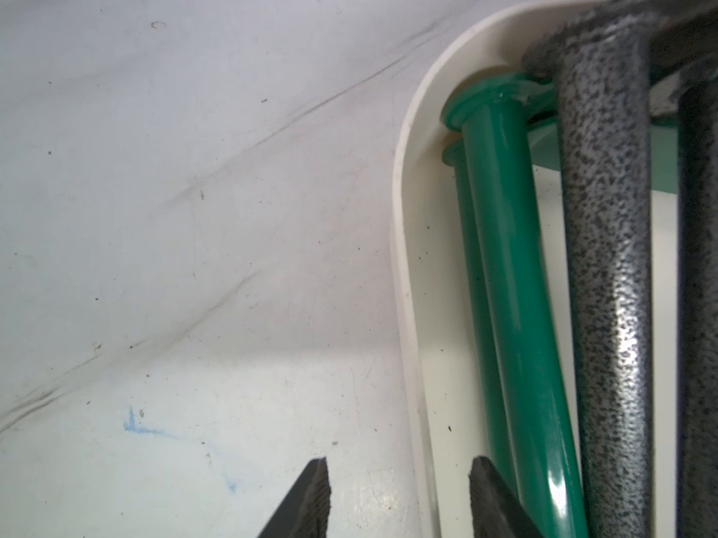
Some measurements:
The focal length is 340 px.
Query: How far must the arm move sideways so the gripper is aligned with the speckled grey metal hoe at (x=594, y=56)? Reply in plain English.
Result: The TCP must translate sideways to align with the speckled grey metal hoe at (x=594, y=56), by 5.5 cm right.
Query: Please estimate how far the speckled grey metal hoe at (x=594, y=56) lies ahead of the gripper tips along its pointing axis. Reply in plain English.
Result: Along the tool axis, the speckled grey metal hoe at (x=594, y=56) sits beyond the tool tip by 4.1 cm.
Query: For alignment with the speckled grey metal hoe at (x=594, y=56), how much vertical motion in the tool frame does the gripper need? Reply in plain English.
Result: The up/down move of the end effector in its own frame that lines it up with the speckled grey metal hoe at (x=594, y=56) is 9.8 cm up.
